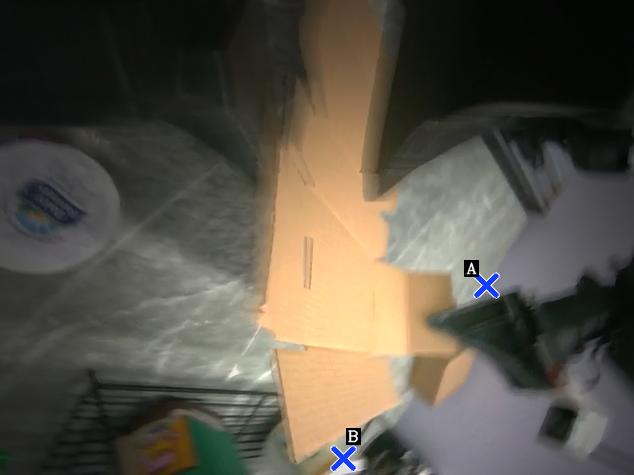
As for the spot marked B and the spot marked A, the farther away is the spot marked A.
